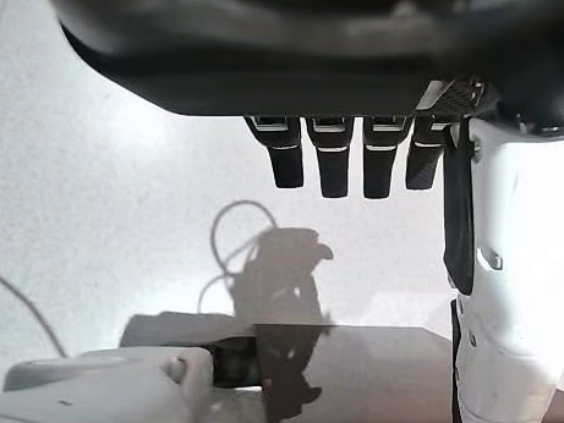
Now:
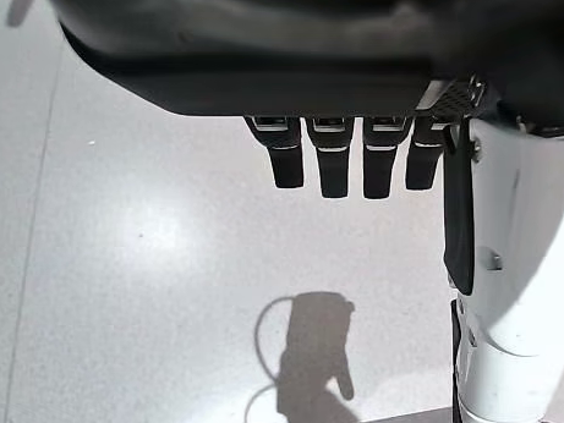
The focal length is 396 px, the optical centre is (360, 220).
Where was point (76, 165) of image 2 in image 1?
[46, 3]
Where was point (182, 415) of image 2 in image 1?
[133, 285]
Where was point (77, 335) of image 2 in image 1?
[31, 187]
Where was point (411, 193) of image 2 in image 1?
hidden
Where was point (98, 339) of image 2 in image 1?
[53, 195]
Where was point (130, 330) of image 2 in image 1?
[88, 193]
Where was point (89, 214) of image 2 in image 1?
[56, 62]
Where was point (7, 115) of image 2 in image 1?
out of view
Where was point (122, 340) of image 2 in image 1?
[79, 201]
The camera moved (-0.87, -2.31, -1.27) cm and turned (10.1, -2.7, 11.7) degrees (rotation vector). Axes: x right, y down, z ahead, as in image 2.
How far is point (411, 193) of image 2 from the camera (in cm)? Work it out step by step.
In image 1: hidden, so can't triangulate
Depth by eye: about 69.8 cm
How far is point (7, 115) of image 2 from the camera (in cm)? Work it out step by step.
In image 1: out of view, so can't triangulate
Depth by eye: about 64.3 cm
